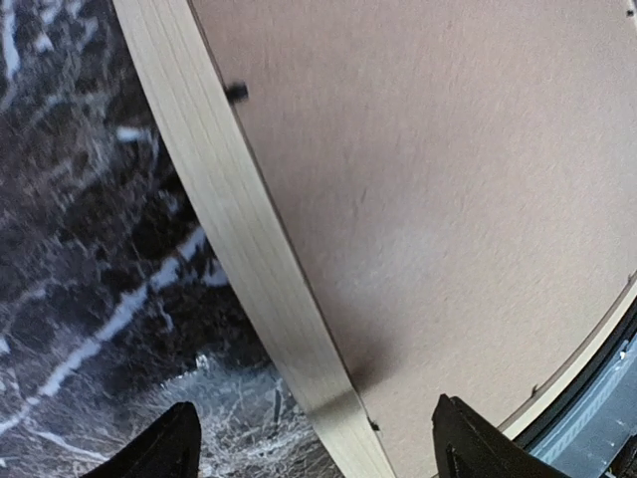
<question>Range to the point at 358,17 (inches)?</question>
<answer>3.6 in from the camera.</answer>
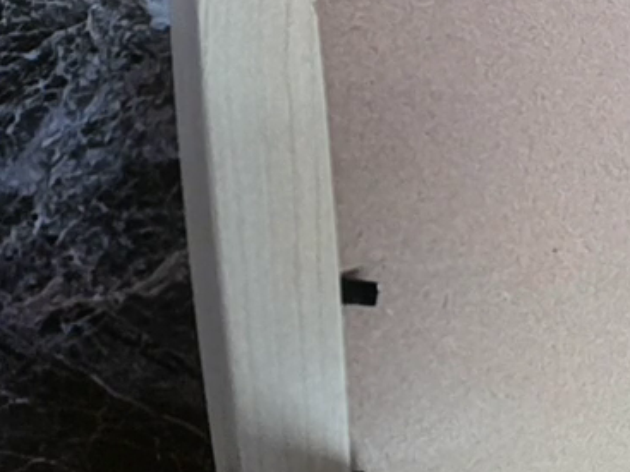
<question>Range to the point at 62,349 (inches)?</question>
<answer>3.8 in from the camera.</answer>
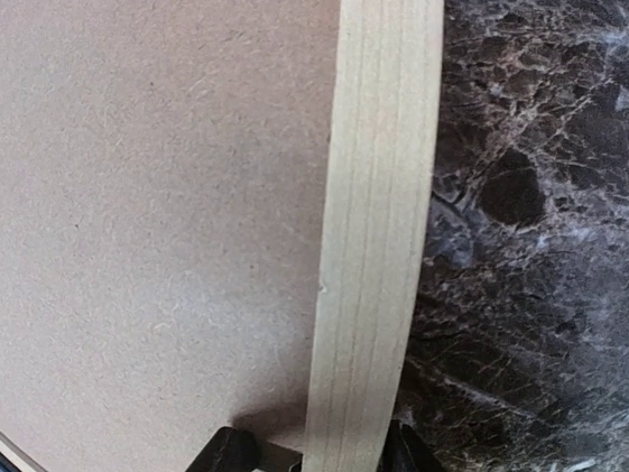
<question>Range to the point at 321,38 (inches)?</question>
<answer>2.7 in from the camera.</answer>
